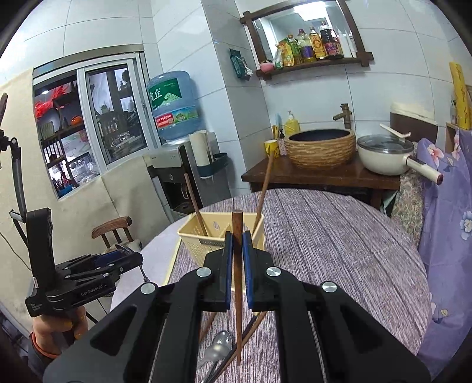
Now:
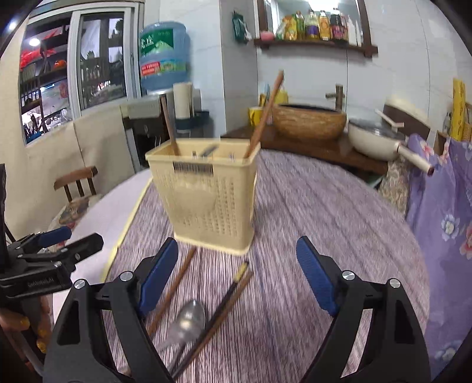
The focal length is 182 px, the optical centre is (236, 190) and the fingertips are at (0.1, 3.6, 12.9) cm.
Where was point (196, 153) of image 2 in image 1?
[217, 223]
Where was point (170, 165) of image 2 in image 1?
[197, 240]
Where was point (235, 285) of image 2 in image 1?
[255, 318]
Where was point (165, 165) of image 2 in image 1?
[193, 239]
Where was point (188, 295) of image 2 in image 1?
[220, 327]
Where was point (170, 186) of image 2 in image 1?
[199, 253]
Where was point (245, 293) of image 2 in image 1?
[262, 324]
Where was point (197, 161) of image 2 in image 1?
[216, 239]
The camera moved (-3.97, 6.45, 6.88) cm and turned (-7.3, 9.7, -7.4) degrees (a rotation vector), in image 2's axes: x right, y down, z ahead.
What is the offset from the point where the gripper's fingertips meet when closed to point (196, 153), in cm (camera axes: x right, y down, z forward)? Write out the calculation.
Match in image 1: (217, 223)
Lens distortion: small
With the camera's turn undone = (217, 223) rotated by (7.3, -9.7, 7.4) degrees = (183, 195)
Disparity in y = 195 − 153 = 42 px
Pixels from centre = 195 − 190 = 5 px
Depth = (focal length × move down − pixels from centre × move ahead) ÷ disparity = (182 × 6.45 − 5 × 6.88) ÷ 42 = (1173.9 − 34.4) ÷ 42 = 1139.5 ÷ 42 = 27.1 cm
Right of the camera ≈ -6.1 cm
Down from the camera ≈ -5.7 cm
From the fingertips = (right, down, depth) − fingertips = (-6.1, -5.7, 27.1) − (0.1, 3.6, 12.9) = (-6.2, -9.3, 14.2) cm
Would closing now pinch that exact spot? no
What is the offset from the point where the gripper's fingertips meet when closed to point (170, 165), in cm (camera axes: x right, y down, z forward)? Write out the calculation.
Match in image 1: (197, 240)
Lens distortion: too large to triangulate
Depth by eye ≈ 20.9 cm
Right of the camera ≈ -8.0 cm
Down from the camera ≈ -3.0 cm
From the fingertips = (right, down, depth) − fingertips = (-8.0, -3.0, 20.9) − (0.1, 3.6, 12.9) = (-8.1, -6.6, 8.0) cm
Would closing now pinch that exact spot? no
